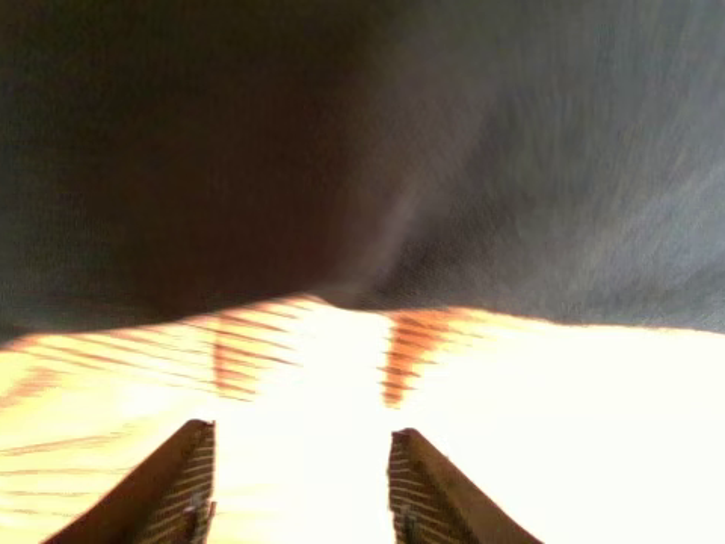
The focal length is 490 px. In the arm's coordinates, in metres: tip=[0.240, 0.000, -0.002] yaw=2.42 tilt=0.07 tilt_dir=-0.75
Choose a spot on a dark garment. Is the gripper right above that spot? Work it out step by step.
Dark garment: at (117, 163)
Spot straight below the gripper: (304, 408)
Error right in the picture ~ -0.032 m
Error up in the picture ~ 0.052 m
Picture right, in the arm's axes = (cos(yaw), sin(yaw)) = (cos(2.42), sin(2.42)) = (-0.751, 0.661)
Picture up, in the arm's axes = (-sin(yaw), cos(yaw)) = (-0.661, -0.751)
Move = error right * picture right + error up * picture up = -0.032 * (-0.751, 0.661) + 0.052 * (-0.661, -0.751) = (-0.010, -0.060) m
New position = tip + move = (0.240, 0.000) + (-0.010, -0.060) = (0.230, -0.060) m
Distance to move = sqrt((-0.010)**2 + (-0.060)**2) = 0.061 m
Lined up (within 0.02 m)? 0.061 >= 0.02, so no
